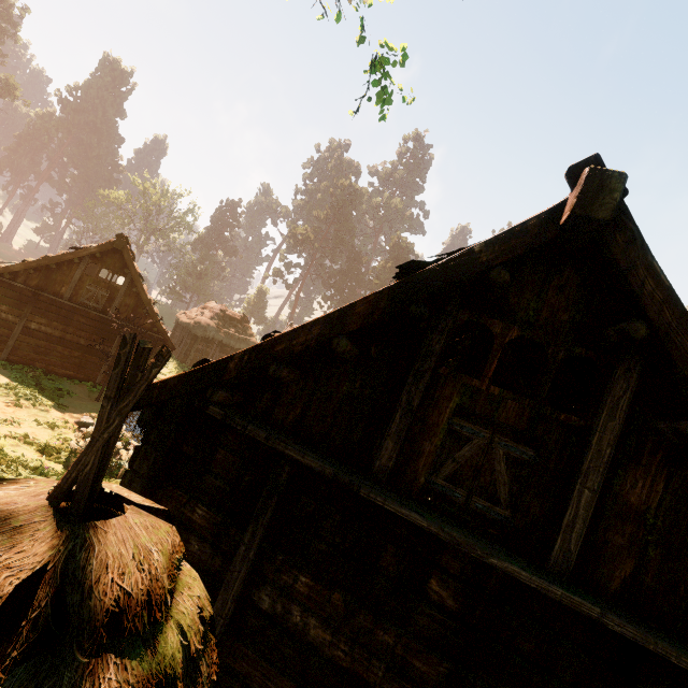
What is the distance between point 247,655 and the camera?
4.01 meters

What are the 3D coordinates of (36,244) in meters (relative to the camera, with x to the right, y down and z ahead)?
(-69.11, -22.31, 77.19)

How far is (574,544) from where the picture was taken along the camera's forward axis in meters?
3.62

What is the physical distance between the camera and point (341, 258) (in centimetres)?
6781

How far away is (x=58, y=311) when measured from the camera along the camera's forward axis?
57.7 feet

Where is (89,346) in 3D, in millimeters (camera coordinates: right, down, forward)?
(-13673, 145, 18500)

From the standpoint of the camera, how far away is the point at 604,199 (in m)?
3.47

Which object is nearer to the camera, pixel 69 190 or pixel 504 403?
pixel 504 403

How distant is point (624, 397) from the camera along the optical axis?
3758 millimetres

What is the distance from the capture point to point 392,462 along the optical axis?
4.22 m

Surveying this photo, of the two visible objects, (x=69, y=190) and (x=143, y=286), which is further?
(x=69, y=190)

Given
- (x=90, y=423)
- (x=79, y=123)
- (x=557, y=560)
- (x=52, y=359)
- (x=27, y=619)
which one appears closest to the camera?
(x=27, y=619)

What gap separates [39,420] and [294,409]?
509 inches

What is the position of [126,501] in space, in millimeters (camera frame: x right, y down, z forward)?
(-2850, 2062, 4504)

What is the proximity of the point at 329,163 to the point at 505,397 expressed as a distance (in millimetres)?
86712

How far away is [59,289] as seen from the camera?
17.8 m

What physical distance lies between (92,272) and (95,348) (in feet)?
40.2

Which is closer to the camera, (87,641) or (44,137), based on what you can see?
(87,641)

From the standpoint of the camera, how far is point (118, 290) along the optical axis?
19078 millimetres

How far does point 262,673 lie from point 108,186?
301 ft

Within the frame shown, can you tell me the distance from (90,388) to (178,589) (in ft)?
65.8

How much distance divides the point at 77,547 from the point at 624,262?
4.95 meters

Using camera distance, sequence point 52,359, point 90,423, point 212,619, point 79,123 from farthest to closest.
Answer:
point 79,123 > point 52,359 > point 90,423 > point 212,619
